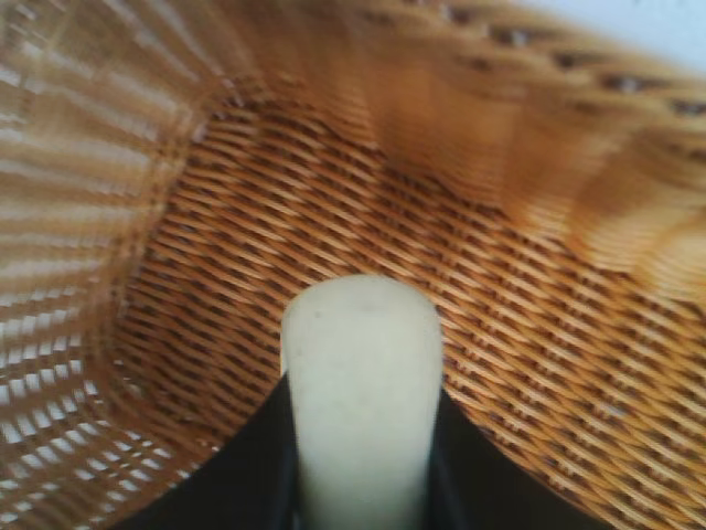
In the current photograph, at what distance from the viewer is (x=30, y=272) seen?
18.0cm

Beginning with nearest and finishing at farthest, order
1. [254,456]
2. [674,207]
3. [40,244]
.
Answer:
1. [254,456]
2. [674,207]
3. [40,244]

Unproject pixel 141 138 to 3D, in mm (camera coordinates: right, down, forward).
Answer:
(-72, -38, 191)

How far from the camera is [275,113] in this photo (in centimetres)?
20.2

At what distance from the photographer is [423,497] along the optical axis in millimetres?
84

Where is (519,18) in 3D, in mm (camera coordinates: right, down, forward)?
(33, -48, 117)

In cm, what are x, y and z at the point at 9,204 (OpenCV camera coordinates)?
(-9.8, -1.3, 16.1)

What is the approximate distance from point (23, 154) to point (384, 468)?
0.13 m

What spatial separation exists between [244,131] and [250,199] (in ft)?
0.08

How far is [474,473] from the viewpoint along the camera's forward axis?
77 millimetres

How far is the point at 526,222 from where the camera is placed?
18.1 centimetres

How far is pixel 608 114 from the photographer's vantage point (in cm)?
11.6

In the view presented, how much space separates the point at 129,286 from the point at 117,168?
45 millimetres

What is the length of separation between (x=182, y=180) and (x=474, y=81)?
11.9 centimetres

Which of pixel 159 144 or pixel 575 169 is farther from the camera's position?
pixel 159 144

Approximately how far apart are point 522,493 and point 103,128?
15.9 centimetres

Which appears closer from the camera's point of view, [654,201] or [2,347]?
[654,201]

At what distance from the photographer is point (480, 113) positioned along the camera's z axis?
141mm

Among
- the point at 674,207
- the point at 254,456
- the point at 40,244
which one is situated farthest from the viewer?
the point at 40,244

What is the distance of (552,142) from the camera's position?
135 mm

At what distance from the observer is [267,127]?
7.95 inches

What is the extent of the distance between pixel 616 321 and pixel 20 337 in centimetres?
19.1

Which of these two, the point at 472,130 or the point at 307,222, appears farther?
the point at 307,222
